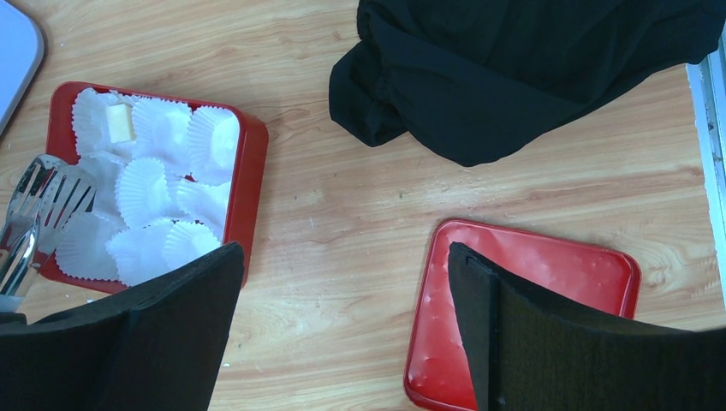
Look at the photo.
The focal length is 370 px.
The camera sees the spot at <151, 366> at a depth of 8 cm.
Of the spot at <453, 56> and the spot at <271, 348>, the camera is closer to the spot at <453, 56>.
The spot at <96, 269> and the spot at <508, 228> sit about 41 cm from each other.
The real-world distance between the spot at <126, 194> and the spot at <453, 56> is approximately 32 cm.
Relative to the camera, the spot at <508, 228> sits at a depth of 35 cm.
